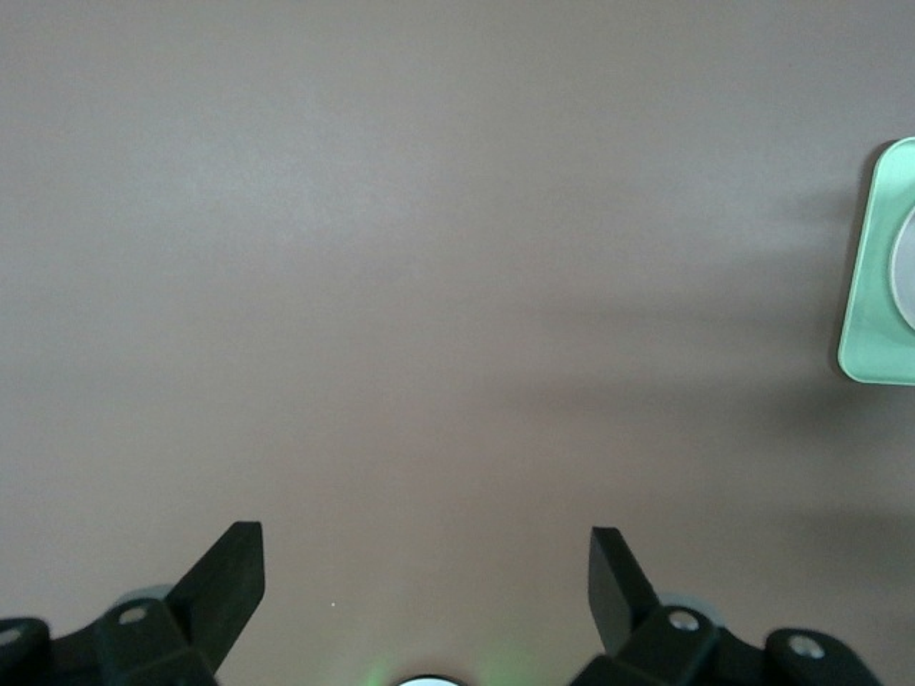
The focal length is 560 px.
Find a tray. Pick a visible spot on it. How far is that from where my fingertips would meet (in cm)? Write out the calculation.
Where the fingertips would meet: at (427, 558), depth ≈ 16.4 cm
Tray: at (874, 272), depth ≈ 60.6 cm
Ahead = object depth - fingertip depth = 60.6 - 16.4 = 44.2 cm
Right of the fingertips ≈ 46.5 cm
Down from the fingertips ≈ -14.7 cm
Straight-line distance = √(ahead² + right² + down²) = √(44.2² + 46.5² + (-14.7)²) = 65.8 cm
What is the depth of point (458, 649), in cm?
70.2
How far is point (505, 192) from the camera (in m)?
0.60
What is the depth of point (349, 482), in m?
0.66
